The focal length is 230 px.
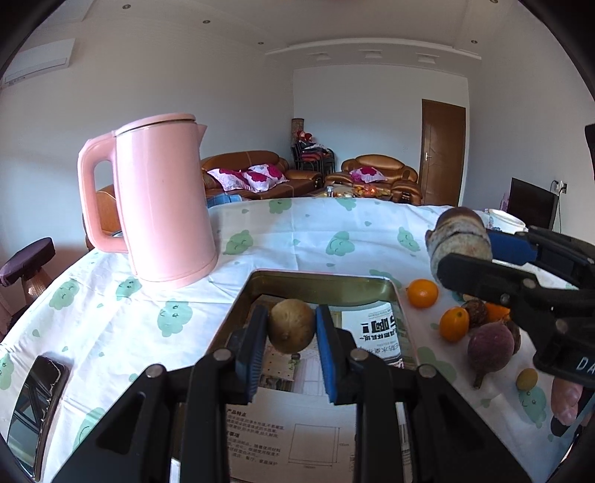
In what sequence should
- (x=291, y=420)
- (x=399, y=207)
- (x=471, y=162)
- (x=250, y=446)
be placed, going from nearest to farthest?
(x=250, y=446)
(x=291, y=420)
(x=399, y=207)
(x=471, y=162)

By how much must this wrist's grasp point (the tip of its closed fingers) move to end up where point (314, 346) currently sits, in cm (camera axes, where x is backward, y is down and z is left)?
(-6.7, 5.0, -2.1)

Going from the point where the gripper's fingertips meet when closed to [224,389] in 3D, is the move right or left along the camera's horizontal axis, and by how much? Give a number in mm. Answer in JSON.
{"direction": "left", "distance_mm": 22}

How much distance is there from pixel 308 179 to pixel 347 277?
10.795 feet

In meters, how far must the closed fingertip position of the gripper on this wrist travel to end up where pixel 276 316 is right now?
0.023

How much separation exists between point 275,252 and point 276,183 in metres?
2.653

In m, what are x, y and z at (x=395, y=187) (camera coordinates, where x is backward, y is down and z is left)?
(-3.006, -0.991, -1.544)

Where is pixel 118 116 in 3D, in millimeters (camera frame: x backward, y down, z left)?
(-1445, -1374, 1718)

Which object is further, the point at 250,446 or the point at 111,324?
the point at 111,324

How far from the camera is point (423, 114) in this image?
9.918 ft

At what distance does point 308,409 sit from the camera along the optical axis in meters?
0.140

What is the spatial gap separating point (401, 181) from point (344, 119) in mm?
1699

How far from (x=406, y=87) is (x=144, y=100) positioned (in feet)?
13.537

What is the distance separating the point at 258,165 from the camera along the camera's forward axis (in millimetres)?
2920

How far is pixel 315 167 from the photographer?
381.9 cm

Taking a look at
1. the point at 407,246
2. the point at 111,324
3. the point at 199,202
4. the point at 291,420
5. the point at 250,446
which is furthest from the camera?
the point at 407,246

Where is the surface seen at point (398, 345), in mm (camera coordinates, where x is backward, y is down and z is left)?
(-177, 82, -96)

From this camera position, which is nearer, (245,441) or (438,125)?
(245,441)

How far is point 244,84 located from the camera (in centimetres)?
275.8

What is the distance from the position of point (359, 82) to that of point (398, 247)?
14.632 ft

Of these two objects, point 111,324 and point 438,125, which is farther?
point 438,125

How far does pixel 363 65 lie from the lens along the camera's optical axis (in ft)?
9.993

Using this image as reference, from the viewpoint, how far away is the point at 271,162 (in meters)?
3.342

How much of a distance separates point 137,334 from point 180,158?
0.213 m

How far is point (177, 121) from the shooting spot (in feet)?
0.711

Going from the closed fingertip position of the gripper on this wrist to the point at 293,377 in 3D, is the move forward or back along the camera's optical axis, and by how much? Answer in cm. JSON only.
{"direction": "forward", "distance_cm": 3.7}

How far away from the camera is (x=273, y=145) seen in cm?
378.4
